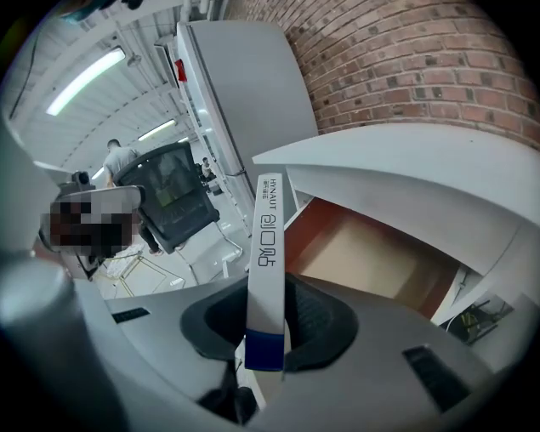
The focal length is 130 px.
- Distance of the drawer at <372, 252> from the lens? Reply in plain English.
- The estimated depth of the drawer at <372, 252> from the camera is 22.0 centimeters.
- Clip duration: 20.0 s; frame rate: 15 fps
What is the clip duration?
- 20.0 s
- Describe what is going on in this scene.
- A gripper with dark fingertips holds a slim white and blue package near a piece of white furniture. Behind it is a bright indoor workspace with ceiling lights, a black chair and people in the background.
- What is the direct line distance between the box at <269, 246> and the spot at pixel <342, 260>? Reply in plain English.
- From the box at <269, 246> to the spot at pixel <342, 260> it is 24.5 centimeters.
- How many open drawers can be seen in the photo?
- There is one open drawer.
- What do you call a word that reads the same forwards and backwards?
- A palindrome
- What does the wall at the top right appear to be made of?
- It appears to be made of reddish-brown brick.
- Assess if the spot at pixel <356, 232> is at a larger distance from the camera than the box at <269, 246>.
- Yep.
